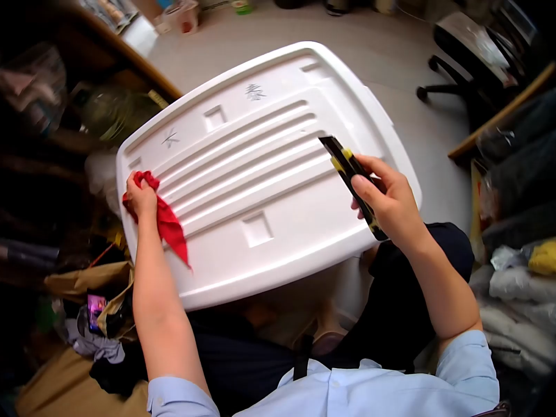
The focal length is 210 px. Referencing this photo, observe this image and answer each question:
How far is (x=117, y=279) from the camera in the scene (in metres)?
0.451

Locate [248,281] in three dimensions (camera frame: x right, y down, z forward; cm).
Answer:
(-5.3, 13.4, 37.1)

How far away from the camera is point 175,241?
42.4 centimetres

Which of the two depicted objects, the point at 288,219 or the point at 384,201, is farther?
the point at 288,219

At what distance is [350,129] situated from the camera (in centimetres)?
39.1

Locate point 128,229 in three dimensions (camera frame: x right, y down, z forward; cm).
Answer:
(-38.2, 5.3, 44.6)

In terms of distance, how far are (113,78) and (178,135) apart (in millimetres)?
465

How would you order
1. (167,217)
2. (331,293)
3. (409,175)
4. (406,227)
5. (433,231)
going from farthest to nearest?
(331,293), (167,217), (409,175), (433,231), (406,227)

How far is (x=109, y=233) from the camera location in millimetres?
799

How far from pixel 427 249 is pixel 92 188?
1059mm

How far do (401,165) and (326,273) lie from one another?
0.581 meters

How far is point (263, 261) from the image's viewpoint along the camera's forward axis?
15.88 inches

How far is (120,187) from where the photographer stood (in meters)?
0.463

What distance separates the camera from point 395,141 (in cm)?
36.1

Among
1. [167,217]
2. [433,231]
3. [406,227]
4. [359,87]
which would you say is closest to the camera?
[406,227]

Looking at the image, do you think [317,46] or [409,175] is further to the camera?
[317,46]

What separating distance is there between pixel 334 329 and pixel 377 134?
1.786 feet

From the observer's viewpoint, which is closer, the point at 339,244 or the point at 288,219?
the point at 339,244

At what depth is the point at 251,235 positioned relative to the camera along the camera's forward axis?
1.355 feet

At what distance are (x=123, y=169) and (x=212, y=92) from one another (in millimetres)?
327

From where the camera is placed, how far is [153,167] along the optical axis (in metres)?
0.478

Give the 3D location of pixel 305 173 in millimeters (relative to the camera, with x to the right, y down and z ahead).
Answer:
(52, -67, 402)

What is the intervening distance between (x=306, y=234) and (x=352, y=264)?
1.575 feet
